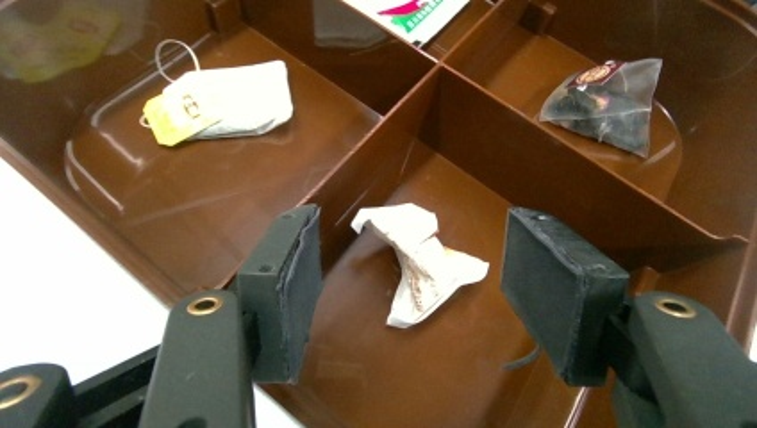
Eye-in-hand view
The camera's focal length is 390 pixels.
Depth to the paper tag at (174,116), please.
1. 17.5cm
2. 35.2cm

1.

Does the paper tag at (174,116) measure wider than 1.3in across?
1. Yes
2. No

2.

